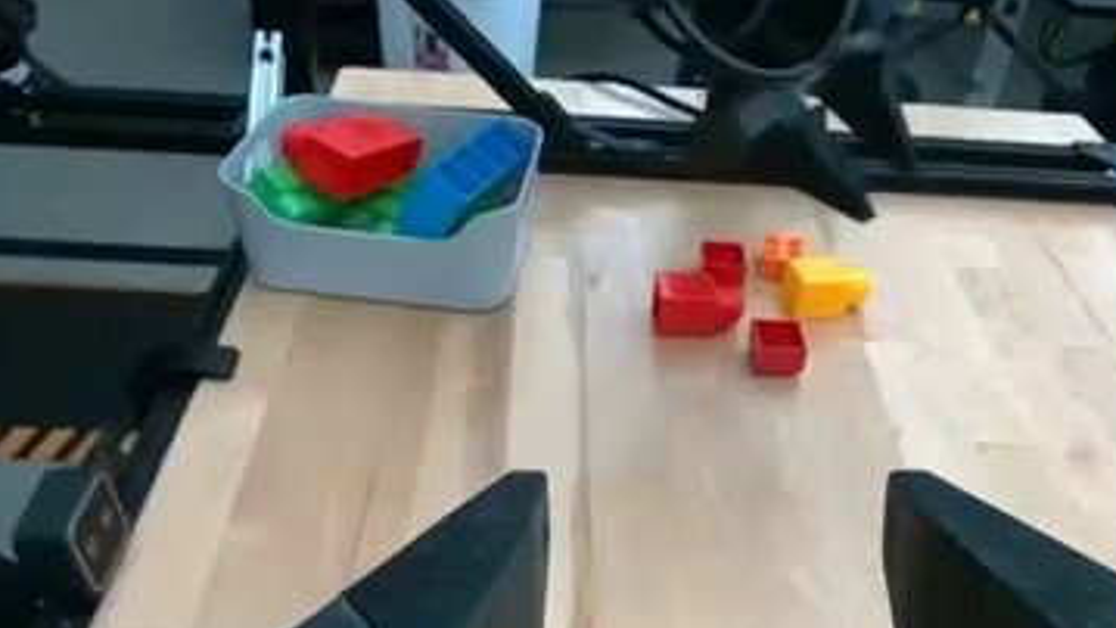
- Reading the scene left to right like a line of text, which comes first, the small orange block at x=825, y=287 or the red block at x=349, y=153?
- the red block
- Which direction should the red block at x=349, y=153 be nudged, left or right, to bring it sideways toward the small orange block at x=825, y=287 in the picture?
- right
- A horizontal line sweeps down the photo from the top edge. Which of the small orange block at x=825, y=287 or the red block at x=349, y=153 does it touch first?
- the red block
